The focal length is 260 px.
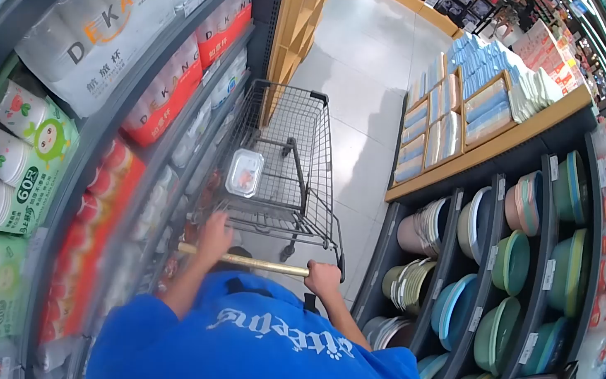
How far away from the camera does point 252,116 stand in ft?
4.472

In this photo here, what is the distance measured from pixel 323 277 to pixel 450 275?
2.799 ft

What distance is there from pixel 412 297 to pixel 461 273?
1.031 ft

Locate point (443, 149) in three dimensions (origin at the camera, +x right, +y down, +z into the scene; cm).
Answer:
(87.0, -23.2, 138.2)

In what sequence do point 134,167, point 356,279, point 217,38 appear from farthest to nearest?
point 356,279
point 217,38
point 134,167

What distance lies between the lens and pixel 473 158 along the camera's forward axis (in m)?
1.091

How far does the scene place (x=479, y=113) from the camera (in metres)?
1.109

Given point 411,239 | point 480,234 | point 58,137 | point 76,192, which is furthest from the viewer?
point 411,239

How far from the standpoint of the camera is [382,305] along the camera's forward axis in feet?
5.360

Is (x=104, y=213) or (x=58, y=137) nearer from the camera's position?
(x=58, y=137)

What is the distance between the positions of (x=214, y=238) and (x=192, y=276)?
0.118 metres

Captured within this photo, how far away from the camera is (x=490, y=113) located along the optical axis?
1.006 metres

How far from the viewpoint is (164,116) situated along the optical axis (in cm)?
60.0

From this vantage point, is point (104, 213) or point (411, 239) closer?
point (104, 213)

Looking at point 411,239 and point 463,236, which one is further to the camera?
point 411,239

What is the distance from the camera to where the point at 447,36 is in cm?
270.1

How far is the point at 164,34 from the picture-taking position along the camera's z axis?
37.9 centimetres

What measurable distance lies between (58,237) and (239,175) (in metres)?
0.927

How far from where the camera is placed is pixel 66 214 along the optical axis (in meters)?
0.302

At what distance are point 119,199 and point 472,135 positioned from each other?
1539 mm

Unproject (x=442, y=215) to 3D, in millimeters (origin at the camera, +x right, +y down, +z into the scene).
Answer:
(814, 155, 1311)

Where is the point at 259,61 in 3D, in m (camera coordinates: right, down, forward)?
(-0.184, -0.580, 1.046)

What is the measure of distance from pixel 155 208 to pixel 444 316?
1.289m
